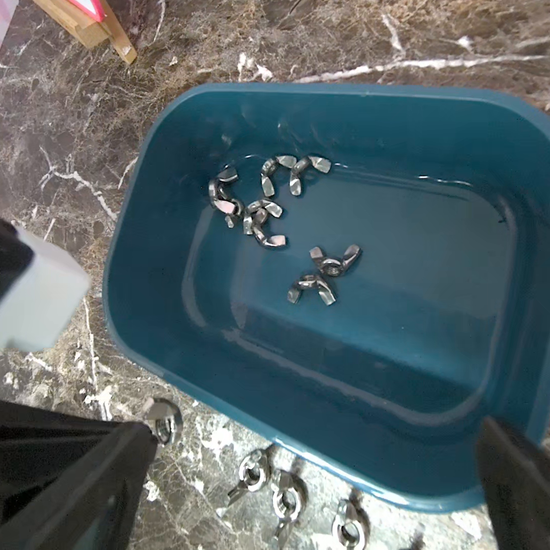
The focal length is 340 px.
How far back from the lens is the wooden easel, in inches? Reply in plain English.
The z-distance from the camera to the wooden easel is 12.3 inches.
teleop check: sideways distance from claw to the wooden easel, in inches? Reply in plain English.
The arm's lateral step to align the jaws with the wooden easel is 8.0 inches to the left.
